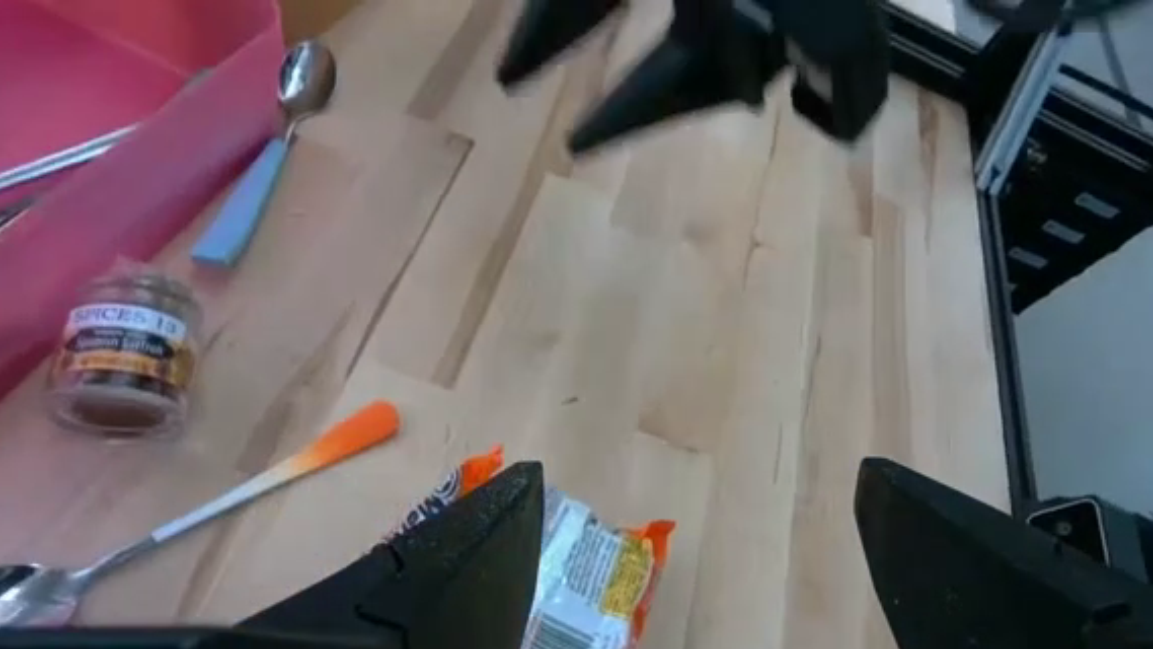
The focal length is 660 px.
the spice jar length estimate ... 6.4cm.
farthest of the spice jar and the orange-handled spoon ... The orange-handled spoon.
